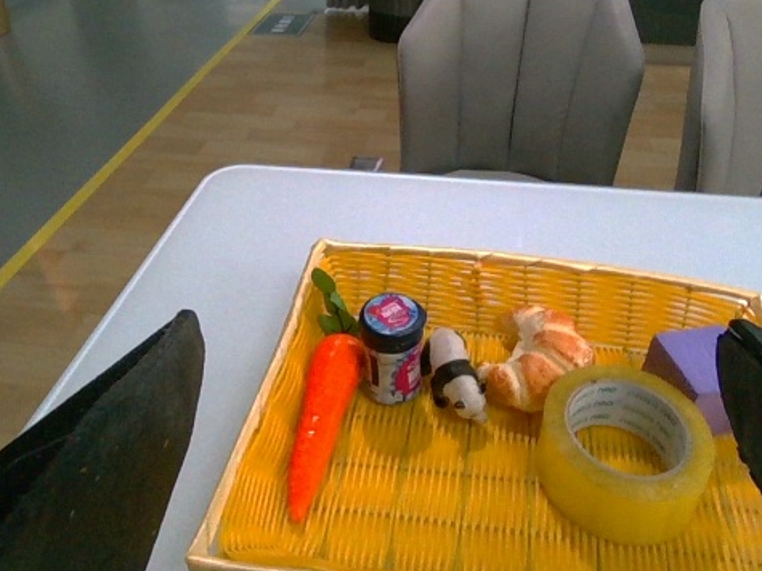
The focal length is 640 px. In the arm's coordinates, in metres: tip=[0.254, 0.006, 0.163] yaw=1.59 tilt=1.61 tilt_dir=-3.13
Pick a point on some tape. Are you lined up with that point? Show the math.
Tape: pixel (605, 501)
Going straight down, the gripper lands: below the image
Error right in the image ≈ 0.131 m
Error up in the image ≈ 0.184 m
Image right, in the arm's axes = (cos(yaw), sin(yaw)) = (cos(1.59), sin(1.59)) = (-0.019, 1.000)
Image up, in the arm's axes = (-sin(yaw), cos(yaw)) = (-1.000, -0.019)
Move = error right · image right + error up · image up = 0.131 · (-0.019, 1.000) + 0.184 · (-1.000, -0.019) = (-0.186, 0.128) m
Target = tip + move = (0.254, 0.006) + (-0.186, 0.128) = (0.068, 0.134) m
Length of the move = √((-0.186)² + 0.128²) = 0.226 m
Lined up (within 0.02 m)? 0.226 ≥ 0.02, so no
